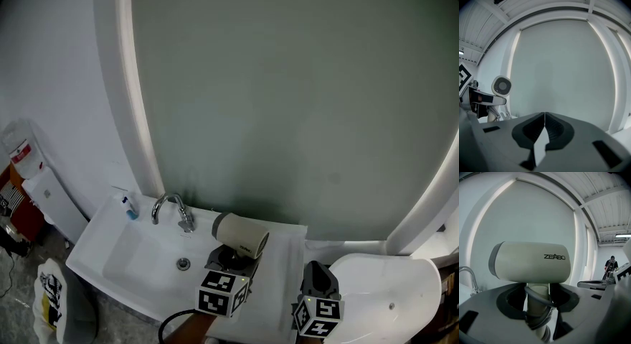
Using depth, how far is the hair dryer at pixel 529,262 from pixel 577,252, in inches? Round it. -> 44in or so.
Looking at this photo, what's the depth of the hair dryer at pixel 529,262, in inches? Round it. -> 2in.
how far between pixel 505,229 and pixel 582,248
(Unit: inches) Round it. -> Estimated: 48in.
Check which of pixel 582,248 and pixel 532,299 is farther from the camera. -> Pixel 582,248 is more distant.
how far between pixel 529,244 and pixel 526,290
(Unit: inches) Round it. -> ~3in
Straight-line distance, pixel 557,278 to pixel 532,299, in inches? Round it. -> About 2in.
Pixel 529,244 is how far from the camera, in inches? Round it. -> Somewhere near 3in.
